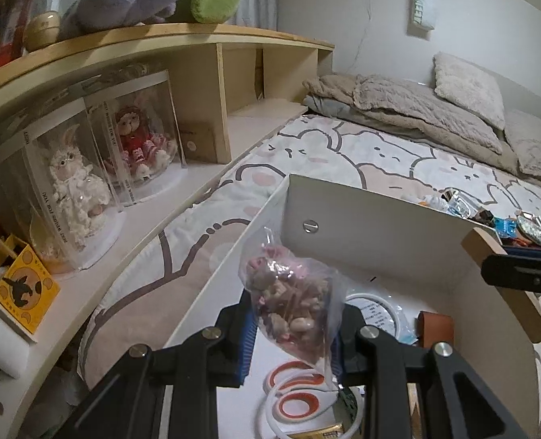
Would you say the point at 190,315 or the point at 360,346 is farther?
the point at 190,315

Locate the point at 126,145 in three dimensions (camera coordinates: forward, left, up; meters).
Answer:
(0.391, 0.271, 0.137)

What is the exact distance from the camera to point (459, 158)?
2.242 ft

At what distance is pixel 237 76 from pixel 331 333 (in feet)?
3.18

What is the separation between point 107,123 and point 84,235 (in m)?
0.17

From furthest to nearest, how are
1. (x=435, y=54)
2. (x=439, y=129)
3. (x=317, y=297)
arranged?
(x=435, y=54) > (x=439, y=129) > (x=317, y=297)

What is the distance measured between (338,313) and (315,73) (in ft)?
3.43

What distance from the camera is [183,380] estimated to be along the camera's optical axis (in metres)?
0.06

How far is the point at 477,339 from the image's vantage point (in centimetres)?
17.0

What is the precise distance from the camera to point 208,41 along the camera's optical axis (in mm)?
319

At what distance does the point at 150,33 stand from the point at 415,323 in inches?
18.86

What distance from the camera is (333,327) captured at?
0.08 metres

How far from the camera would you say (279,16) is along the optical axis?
3.407 feet

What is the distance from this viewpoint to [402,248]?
265 millimetres

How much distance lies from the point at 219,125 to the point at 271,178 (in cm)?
14.7

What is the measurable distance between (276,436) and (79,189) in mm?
381

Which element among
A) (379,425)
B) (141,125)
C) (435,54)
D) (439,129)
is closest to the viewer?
(379,425)

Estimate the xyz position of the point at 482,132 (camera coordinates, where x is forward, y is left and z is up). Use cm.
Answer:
(67.2, -84.4, 36.0)

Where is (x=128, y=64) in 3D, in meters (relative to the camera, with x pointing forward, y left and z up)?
(0.287, 0.230, 0.246)

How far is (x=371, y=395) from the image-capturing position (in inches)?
1.97

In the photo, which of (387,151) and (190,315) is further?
(387,151)

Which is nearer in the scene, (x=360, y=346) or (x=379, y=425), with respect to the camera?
(x=379, y=425)

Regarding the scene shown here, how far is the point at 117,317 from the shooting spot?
0.801ft
